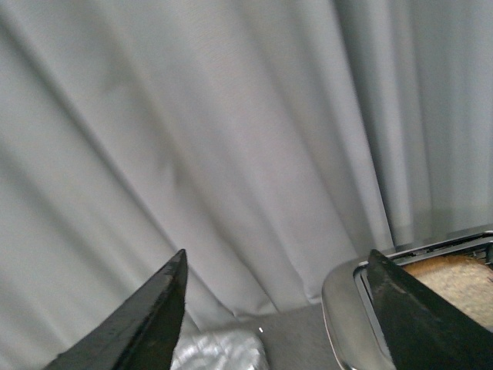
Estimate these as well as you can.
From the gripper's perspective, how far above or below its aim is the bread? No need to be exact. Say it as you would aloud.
down by thirteen centimetres

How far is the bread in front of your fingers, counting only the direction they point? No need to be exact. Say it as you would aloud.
twelve centimetres

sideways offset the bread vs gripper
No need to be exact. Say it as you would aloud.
right by eighteen centimetres

